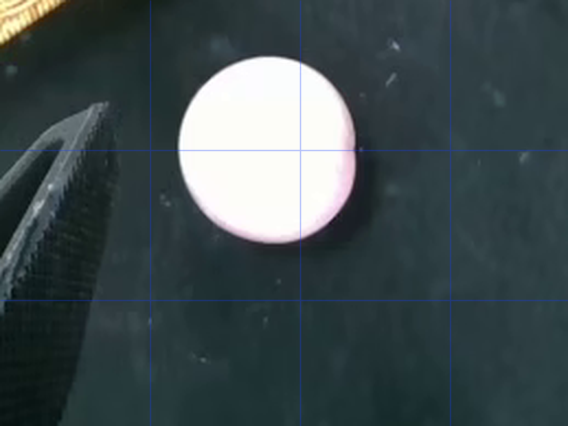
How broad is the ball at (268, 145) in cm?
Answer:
6.4
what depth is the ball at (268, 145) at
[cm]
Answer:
25.4
